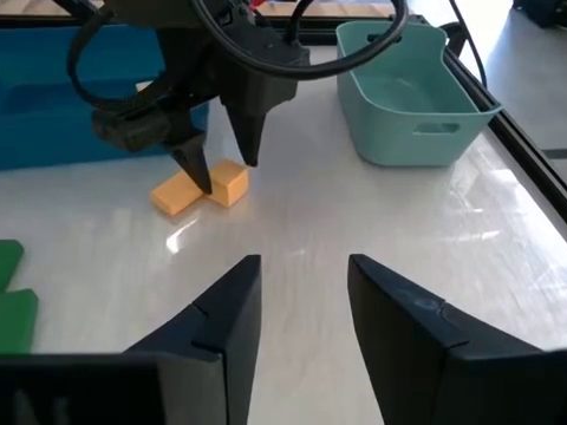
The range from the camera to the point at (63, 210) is 0.353m.
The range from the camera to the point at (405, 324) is 0.073m.
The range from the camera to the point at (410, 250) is 0.347m.
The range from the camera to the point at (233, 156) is 0.418m.
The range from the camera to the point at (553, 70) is 2.393m.
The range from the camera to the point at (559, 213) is 0.388m.
